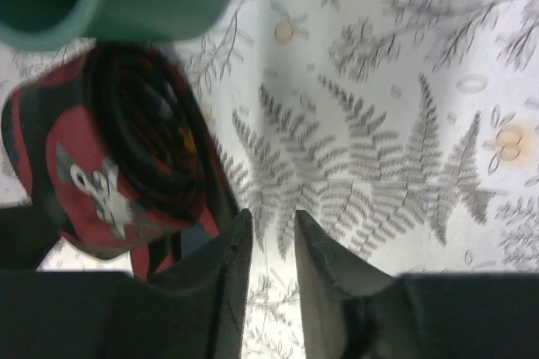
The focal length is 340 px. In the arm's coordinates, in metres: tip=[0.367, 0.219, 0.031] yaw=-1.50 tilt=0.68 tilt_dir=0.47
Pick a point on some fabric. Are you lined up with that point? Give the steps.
Fabric: at (109, 142)
Spot straight below the gripper: (290, 199)
Error right in the picture ~ -0.054 m
Error up in the picture ~ 0.037 m
Picture right, in the arm's axes = (cos(yaw), sin(yaw)) = (cos(-1.50), sin(-1.50)) = (0.071, -0.997)
Picture up, in the arm's axes = (-sin(yaw), cos(yaw)) = (0.997, 0.071)
Move = error right * picture right + error up * picture up = -0.054 * (0.071, -0.997) + 0.037 * (0.997, 0.071) = (0.033, 0.056) m
New position = tip + move = (0.367, 0.219) + (0.033, 0.056) = (0.400, 0.275) m
Distance to move = sqrt(0.033**2 + 0.056**2) = 0.065 m
Lined up (within 0.02 m)? 0.065 >= 0.02, so no
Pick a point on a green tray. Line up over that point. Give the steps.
Green tray: at (36, 17)
Spot straight below the gripper: (290, 199)
Error right in the picture ~ -0.059 m
Error up in the picture ~ 0.078 m
Picture right, in the arm's axes = (cos(yaw), sin(yaw)) = (cos(-1.50), sin(-1.50)) = (0.071, -0.997)
Picture up, in the arm's axes = (-sin(yaw), cos(yaw)) = (0.997, 0.071)
Move = error right * picture right + error up * picture up = -0.059 * (0.071, -0.997) + 0.078 * (0.997, 0.071) = (0.074, 0.064) m
New position = tip + move = (0.367, 0.219) + (0.074, 0.064) = (0.441, 0.283) m
Distance to move = sqrt(0.074**2 + 0.064**2) = 0.098 m
Lined up before moving (within 0.02 m)? 0.098 >= 0.02, so no
